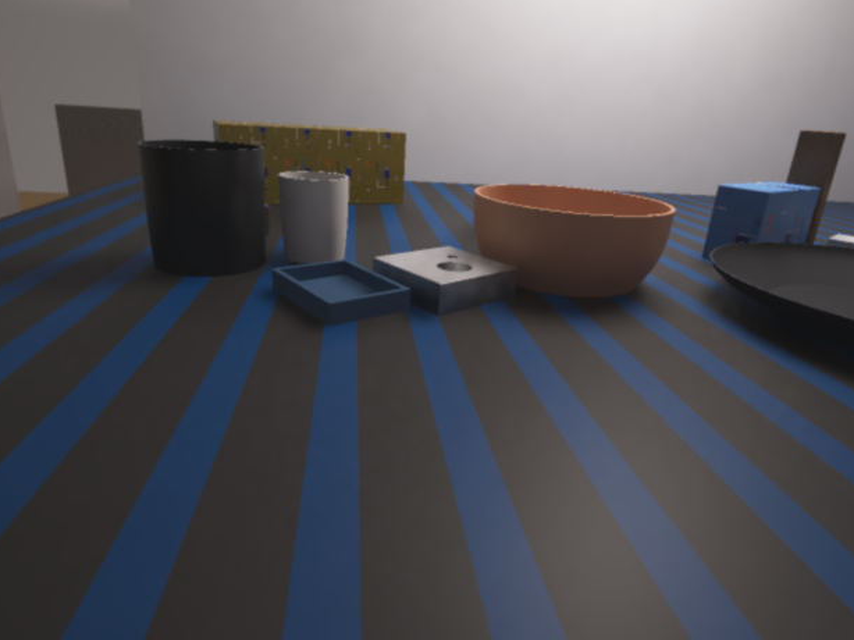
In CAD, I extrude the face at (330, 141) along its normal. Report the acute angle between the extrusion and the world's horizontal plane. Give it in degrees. 0
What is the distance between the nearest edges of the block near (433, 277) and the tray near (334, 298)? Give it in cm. 0.6
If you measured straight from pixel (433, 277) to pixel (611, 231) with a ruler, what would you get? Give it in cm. 13.2
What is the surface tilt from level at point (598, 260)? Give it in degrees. 77
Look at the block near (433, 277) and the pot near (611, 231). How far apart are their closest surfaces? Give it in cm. 1.0
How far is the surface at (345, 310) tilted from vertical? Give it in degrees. 0
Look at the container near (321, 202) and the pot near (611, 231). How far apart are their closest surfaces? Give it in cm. 10.8
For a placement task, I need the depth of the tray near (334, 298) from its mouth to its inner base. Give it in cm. 1.1
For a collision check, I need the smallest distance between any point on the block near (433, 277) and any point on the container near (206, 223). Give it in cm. 9.8
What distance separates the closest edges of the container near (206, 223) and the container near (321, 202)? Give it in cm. 1.3
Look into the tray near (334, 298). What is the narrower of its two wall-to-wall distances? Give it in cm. 5.3
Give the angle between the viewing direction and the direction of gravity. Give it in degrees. 69
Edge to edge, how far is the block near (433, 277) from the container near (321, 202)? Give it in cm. 7.0
